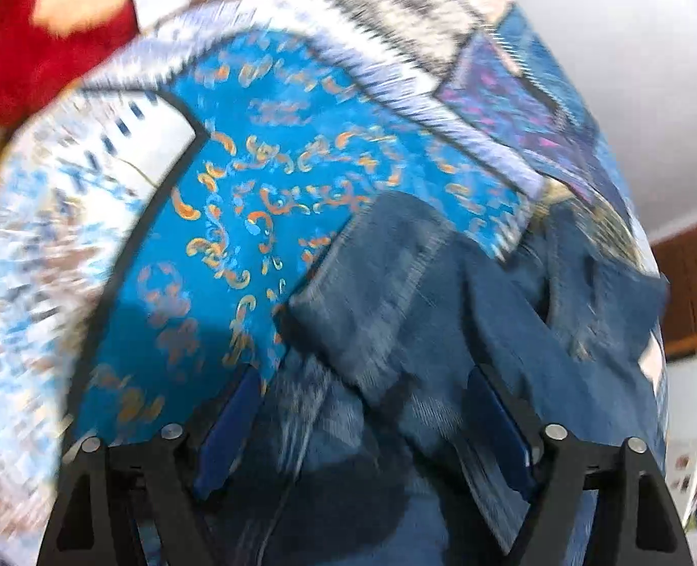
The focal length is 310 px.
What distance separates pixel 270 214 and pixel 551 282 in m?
0.200

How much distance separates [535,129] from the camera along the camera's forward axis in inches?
12.15

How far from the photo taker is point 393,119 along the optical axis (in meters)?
0.209

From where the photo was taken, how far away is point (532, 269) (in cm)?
20.3

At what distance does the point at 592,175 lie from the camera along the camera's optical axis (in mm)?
300

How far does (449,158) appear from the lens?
21.9cm

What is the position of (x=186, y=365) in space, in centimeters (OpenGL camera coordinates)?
(-6.1, -3.0, -10.3)

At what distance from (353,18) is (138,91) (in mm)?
229

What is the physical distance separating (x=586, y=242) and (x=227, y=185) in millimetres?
276

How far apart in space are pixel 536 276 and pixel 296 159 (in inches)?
7.28

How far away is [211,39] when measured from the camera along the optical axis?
5.14 inches

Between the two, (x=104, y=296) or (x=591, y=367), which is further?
(x=591, y=367)

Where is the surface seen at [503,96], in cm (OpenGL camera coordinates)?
(20.9, 25.8, -33.5)

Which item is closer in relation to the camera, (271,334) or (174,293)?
(174,293)

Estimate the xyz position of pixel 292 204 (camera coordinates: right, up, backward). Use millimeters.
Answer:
(-29, 41, -157)

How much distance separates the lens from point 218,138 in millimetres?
125

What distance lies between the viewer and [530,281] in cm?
20.4

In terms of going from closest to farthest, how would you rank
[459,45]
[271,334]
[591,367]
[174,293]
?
[174,293]
[271,334]
[591,367]
[459,45]

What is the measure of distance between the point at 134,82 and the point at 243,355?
146 mm

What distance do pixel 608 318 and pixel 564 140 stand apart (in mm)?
265

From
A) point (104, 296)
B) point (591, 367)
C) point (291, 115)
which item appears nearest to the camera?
point (104, 296)

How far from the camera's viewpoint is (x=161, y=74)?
108 mm

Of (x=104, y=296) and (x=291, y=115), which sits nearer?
(x=104, y=296)
